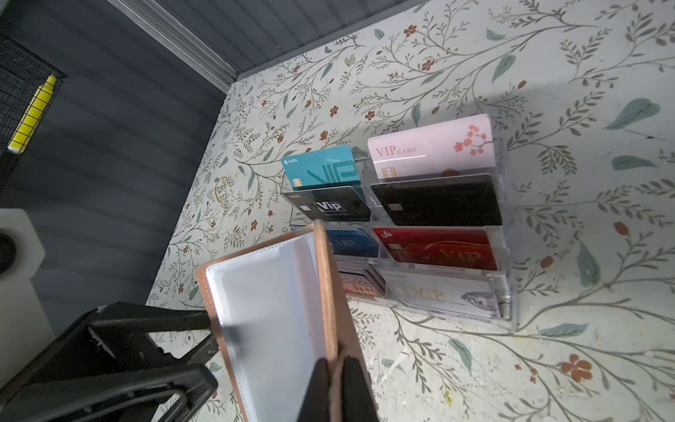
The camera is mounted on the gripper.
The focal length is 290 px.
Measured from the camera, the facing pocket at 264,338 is 0.14 m away.
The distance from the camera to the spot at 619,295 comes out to 0.19 m.
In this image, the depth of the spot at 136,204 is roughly 0.63 m.
